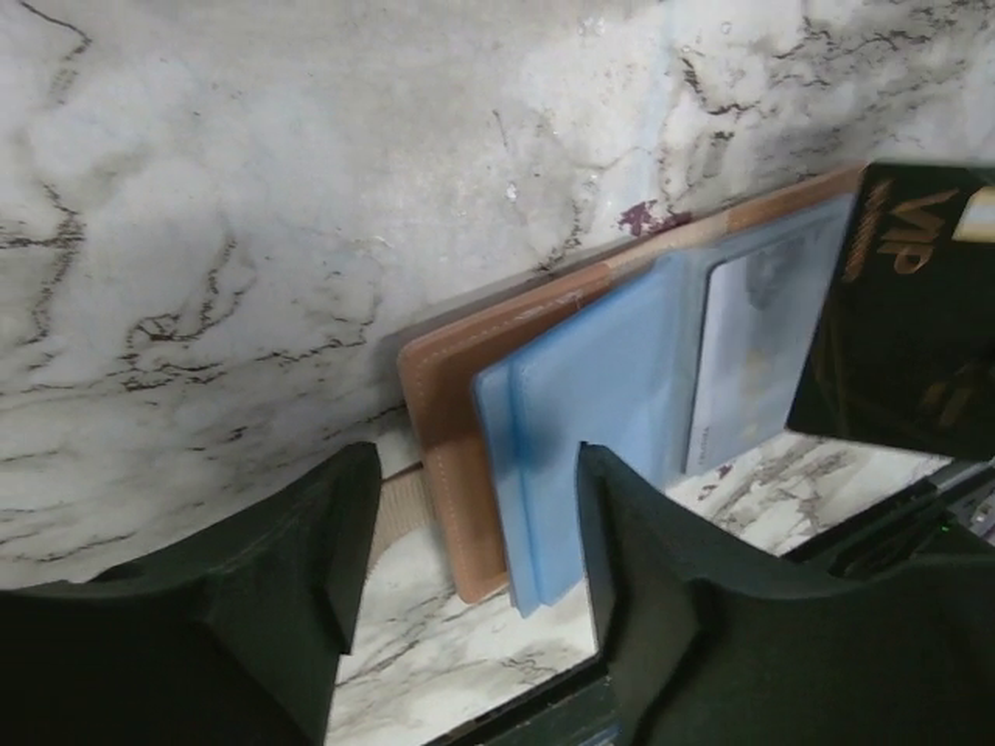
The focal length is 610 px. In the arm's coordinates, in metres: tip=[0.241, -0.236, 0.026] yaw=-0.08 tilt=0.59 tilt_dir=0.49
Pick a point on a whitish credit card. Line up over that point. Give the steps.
Whitish credit card: at (765, 296)
Spot straight below the gripper: (475, 457)
Offset right in the image ≈ 0.101 m
Offset up in the image ≈ 0.020 m
Image right, in the arm's axes = (cos(yaw), sin(yaw)) = (cos(-0.08), sin(-0.08)) = (0.997, -0.080)
Image up, in the arm's axes = (-sin(yaw), cos(yaw)) = (0.080, 0.997)
Move = offset right * image right + offset up * image up = 0.101 * (0.997, -0.080) + 0.020 * (0.080, 0.997) = (0.102, 0.012) m
Goal = tip + move = (0.241, -0.236) + (0.102, 0.012) = (0.343, -0.224) m
Distance to move = sqrt(0.102^2 + 0.012^2) = 0.103 m
Lined up before the move (within 0.02 m)? 0.103 >= 0.02, so no
